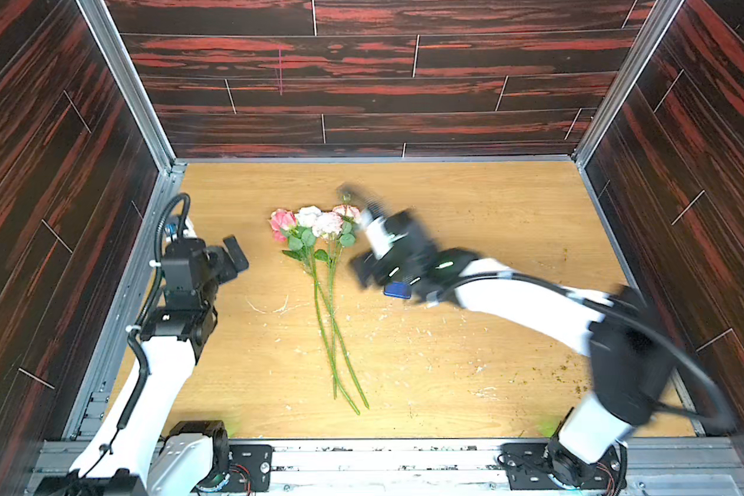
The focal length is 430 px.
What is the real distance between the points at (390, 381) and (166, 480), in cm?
44.1
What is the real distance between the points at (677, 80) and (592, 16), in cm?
21.6
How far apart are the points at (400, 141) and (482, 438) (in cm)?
73.6
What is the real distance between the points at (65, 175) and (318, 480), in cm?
73.1
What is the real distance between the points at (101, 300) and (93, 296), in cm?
3.1
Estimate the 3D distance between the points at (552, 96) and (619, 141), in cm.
20.2
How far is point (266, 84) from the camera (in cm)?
104.1
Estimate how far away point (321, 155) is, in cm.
124.9
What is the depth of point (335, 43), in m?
0.957
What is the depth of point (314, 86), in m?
1.045
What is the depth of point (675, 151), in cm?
88.8
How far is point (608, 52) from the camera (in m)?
0.987
